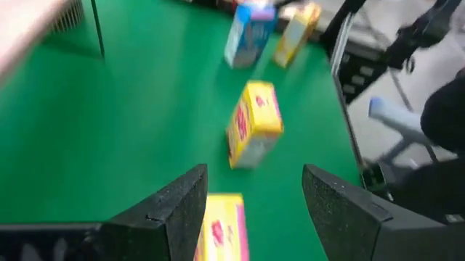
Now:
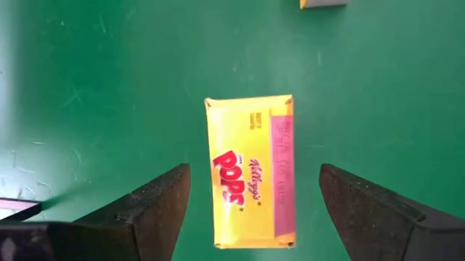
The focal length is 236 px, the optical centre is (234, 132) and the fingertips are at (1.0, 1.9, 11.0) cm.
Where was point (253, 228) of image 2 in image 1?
out of view
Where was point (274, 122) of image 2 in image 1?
[237, 208]
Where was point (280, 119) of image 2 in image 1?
[239, 207]
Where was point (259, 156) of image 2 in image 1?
[231, 224]
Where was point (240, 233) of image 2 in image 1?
out of view
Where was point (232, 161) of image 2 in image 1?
[218, 225]
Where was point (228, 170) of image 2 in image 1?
[217, 230]
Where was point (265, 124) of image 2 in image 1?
[233, 208]
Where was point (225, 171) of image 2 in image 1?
[215, 230]
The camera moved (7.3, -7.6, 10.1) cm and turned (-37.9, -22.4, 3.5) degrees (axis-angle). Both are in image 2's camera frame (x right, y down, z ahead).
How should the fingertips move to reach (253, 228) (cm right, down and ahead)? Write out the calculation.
In image 1: out of view, so can't triangulate
Estimated depth ~ 10.6 cm
Right of the camera = (x - centre x) * depth / focal length = (253 - 234) * 10.6 / 236 = 0.9 cm
Down from the camera = (y - centre y) * depth / focal length = (228 - 132) * 10.6 / 236 = 4.3 cm
From the fingertips = (right, down, depth) - fingertips = (0.9, 4.3, 10.6) - (1.0, 1.9, 11.0) = (-0.1, 2.4, -0.4) cm
Between the fingers? no
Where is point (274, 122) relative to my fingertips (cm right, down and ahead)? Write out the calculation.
In image 1: (237, 208)
Lens distortion: small
Corrected for the turn = (237, 208) rotated by (37.9, 22.4, -3.5) degrees = (339, 40)
Disparity in y = 40 - 122 = -82 px
Pixels from centre = 40 - 132 = -92 px
Depth = (focal length * move down - pixels from centre * move ahead) / disparity = (236 * (-7.6) - (-92) * 10.1) / (-82) = (-1793.6 - (-929.2)) / (-82) = -864.4 / (-82) = 10.5 cm
Right of the camera = (x - centre x) * depth / focal length = (274 - 234) * 10.5 / 236 = 1.8 cm
Down from the camera = (y - centre y) * depth / focal length = (122 - 132) * 10.5 / 236 = -0.4 cm
From the fingertips = (right, down, depth) - fingertips = (1.8, -0.4, 10.5) - (1.0, 1.9, 11.0) = (0.8, -2.3, -0.5) cm
Between the fingers? no
